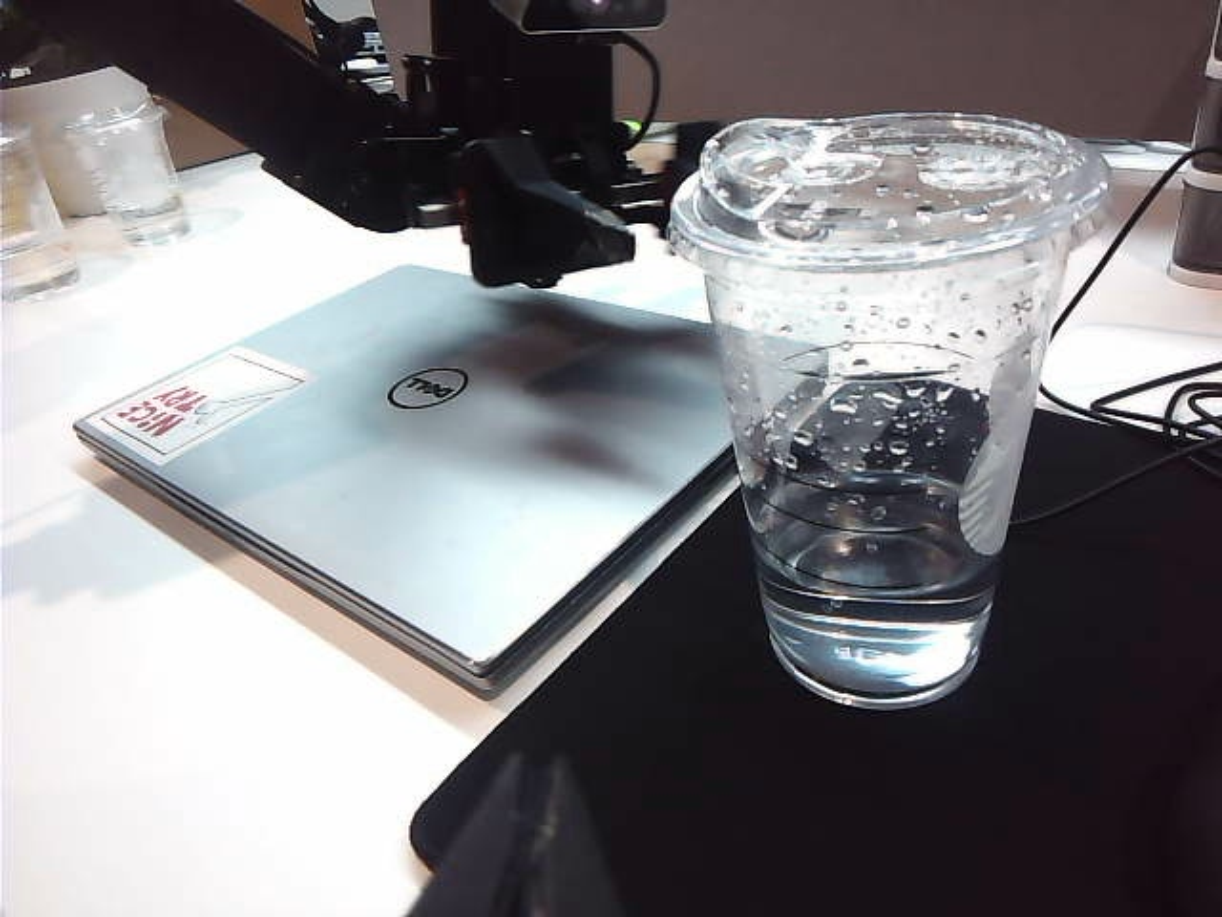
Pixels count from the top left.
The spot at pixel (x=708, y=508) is 0 cm above the table.
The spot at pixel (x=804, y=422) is 10 cm above the table.
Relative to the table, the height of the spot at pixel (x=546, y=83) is 14 cm.
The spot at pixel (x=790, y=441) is 10 cm above the table.
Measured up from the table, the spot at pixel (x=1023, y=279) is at 14 cm.
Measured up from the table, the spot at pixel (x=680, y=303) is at 0 cm.
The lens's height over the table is 21 cm.
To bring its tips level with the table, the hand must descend 13 cm.
